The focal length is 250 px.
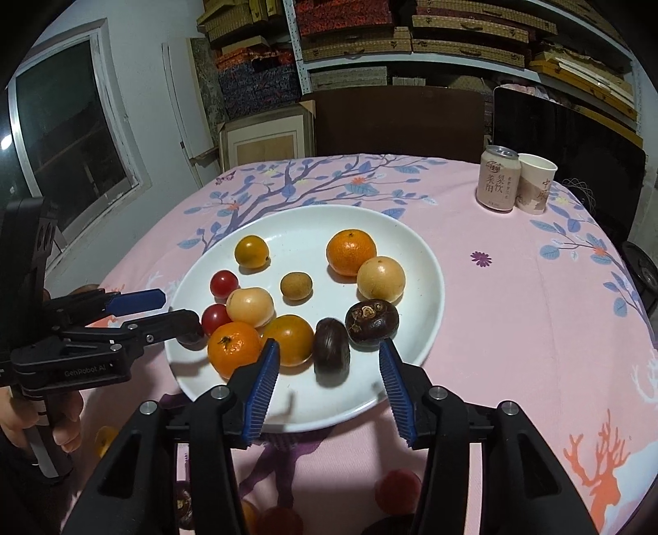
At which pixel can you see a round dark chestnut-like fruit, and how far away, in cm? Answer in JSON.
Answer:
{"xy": [372, 321], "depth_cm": 17.9}

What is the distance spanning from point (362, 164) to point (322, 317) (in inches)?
14.48

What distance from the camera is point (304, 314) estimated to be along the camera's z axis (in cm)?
22.8

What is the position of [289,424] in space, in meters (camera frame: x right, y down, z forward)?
(-0.024, 0.084, 0.130)

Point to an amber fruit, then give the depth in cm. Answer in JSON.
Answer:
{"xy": [290, 338], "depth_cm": 16.8}

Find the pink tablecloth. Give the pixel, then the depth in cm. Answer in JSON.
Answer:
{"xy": [514, 288], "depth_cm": 21.2}

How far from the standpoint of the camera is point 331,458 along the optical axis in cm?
14.1

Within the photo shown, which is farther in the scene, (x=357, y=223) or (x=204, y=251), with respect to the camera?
(x=204, y=251)

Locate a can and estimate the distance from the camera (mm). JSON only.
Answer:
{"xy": [498, 179], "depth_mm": 280}

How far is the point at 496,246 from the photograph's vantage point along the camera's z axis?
0.261 m

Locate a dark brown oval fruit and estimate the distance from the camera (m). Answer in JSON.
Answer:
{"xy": [331, 352], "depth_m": 0.159}

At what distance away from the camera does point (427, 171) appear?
417 millimetres

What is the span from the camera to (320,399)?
164 mm

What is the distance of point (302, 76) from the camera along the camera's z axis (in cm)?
99.7

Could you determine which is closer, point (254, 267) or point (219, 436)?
point (219, 436)

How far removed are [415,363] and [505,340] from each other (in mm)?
103

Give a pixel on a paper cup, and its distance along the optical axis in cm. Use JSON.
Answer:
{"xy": [535, 183], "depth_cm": 26.4}

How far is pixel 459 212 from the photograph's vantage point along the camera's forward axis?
322 millimetres

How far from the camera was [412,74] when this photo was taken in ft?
2.830

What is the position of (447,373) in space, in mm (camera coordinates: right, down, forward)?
(89, 71, 171)

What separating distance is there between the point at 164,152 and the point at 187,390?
1465mm

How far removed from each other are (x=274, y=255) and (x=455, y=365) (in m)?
0.224

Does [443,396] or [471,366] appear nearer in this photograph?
[443,396]
